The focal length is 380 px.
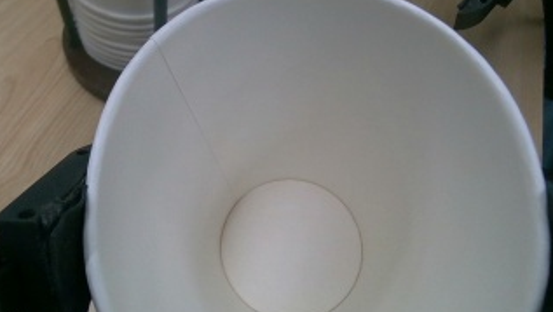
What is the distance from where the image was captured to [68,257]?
0.207 ft

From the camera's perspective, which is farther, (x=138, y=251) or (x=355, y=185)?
(x=355, y=185)

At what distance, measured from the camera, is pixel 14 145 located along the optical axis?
0.664ft

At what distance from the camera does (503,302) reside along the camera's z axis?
71mm

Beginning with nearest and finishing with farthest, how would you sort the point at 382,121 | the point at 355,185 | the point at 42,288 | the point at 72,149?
the point at 42,288, the point at 382,121, the point at 355,185, the point at 72,149

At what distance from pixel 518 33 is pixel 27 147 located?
415 millimetres

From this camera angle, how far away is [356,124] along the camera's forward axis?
0.105m

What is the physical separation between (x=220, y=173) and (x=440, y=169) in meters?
0.065

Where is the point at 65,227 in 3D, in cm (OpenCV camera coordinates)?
(-3.6, 1.2, 6.2)

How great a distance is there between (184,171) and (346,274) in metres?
0.066

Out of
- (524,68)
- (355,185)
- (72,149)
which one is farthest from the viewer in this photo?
(524,68)

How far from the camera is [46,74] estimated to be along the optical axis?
0.229m

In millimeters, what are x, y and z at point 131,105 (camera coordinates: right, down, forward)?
(-30, -10, 76)

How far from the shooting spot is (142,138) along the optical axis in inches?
3.20

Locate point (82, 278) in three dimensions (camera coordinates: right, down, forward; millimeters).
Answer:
(-36, 23, 68)

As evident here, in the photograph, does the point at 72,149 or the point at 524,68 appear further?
the point at 524,68

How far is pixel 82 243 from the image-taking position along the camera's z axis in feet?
0.219

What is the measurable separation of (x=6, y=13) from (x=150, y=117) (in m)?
0.243

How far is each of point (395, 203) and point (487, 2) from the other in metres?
0.129

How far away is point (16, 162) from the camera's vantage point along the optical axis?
19.8cm

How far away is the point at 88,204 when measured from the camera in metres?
0.067

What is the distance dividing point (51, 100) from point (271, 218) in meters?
0.168

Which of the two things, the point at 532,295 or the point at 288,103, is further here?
the point at 288,103
